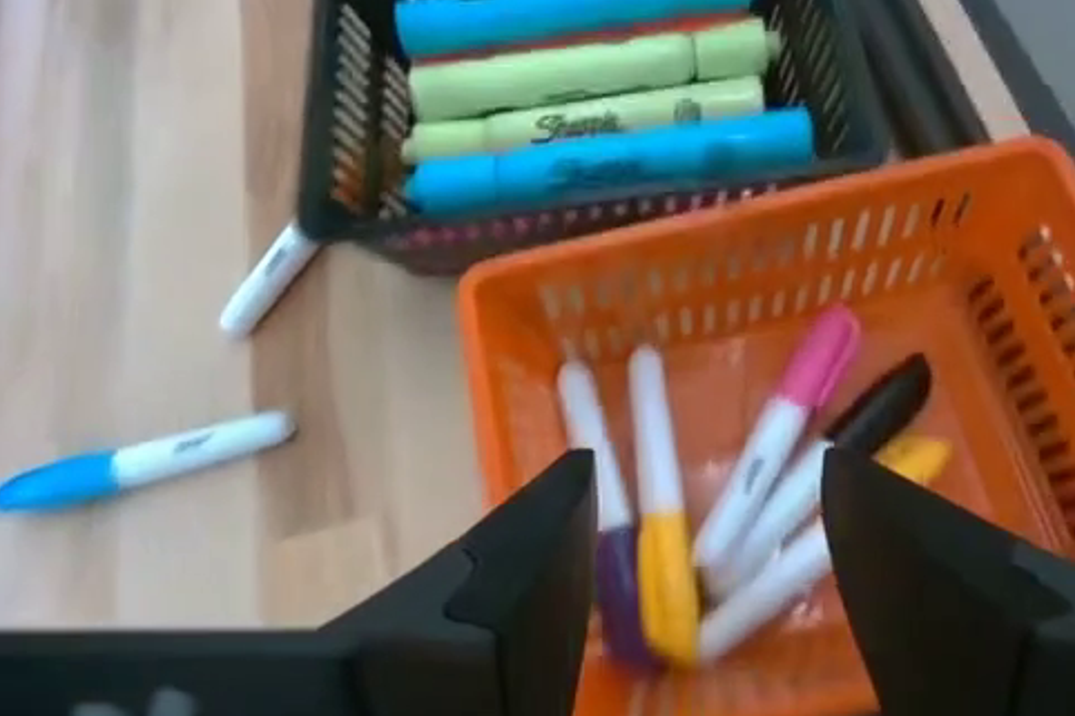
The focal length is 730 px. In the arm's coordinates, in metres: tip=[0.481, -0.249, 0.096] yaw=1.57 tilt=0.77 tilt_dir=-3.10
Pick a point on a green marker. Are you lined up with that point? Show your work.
Green marker: at (596, 117)
Spot straight below the gripper: (694, 551)
Gap right in the image ≈ -0.028 m
Gap up in the image ≈ 0.134 m
Image right, in the arm's axes = (cos(yaw), sin(yaw)) = (cos(1.57), sin(1.57)) = (0.001, 1.000)
Image up, in the arm's axes = (-sin(yaw), cos(yaw)) = (-1.000, 0.001)
Move = gap right × image right + gap up × image up = -0.028 × (0.001, 1.000) + 0.134 × (-1.000, 0.001) = (-0.134, -0.028) m
New position = tip + move = (0.481, -0.249) + (-0.134, -0.028) = (0.347, -0.277) m
Distance to move = √((-0.134)² + (-0.028)²) = 0.137 m
Lined up (within 0.02 m)? 0.137 ≥ 0.02, so no
